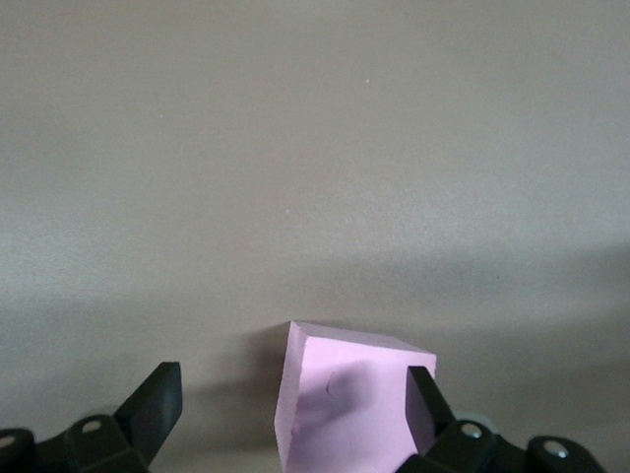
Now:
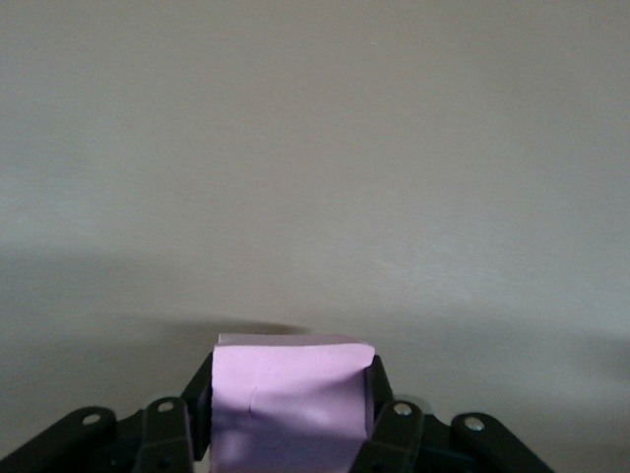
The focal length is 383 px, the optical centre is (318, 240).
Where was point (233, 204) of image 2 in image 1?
[280, 287]
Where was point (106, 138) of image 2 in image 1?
[140, 262]
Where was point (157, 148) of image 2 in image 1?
[192, 255]
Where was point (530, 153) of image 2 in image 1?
[544, 142]
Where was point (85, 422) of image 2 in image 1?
on the gripper
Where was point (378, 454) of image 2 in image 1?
on the gripper
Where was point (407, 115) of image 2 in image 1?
[418, 144]
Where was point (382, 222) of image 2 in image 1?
[424, 257]
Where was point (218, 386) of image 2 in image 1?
moved
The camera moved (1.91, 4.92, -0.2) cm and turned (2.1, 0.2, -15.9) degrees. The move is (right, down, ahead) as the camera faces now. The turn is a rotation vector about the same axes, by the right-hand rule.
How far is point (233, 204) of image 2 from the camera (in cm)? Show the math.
Match in image 1: (280, 287)
Lens distortion: small
Corrected for the turn = (280, 287) rotated by (-2.1, -0.2, 15.9) degrees = (265, 289)
Shift in y = 289 - 204 = 85 px
Pixels from centre = 289 - 240 = 49 px
Depth = (focal length · move down - pixels from centre · move ahead) / shift = (383 · 4.92 - 49 · (-0.2)) / 85 = (1884.36 - (-9.8)) / 85 = 1894.16 / 85 = 22.3 cm
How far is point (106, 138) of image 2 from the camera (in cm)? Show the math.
Match in image 1: (140, 262)
Lens distortion: small
Corrected for the turn = (140, 262) rotated by (-2.1, -0.2, 15.9) degrees = (137, 226)
Shift in y = 226 - 138 = 88 px
Pixels from centre = 226 - 240 = -14 px
Depth = (focal length · move down - pixels from centre · move ahead) / shift = (383 · 4.92 - (-14) · (-0.2)) / 88 = (1884.36 - 2.8) / 88 = 1881.56 / 88 = 21.4 cm
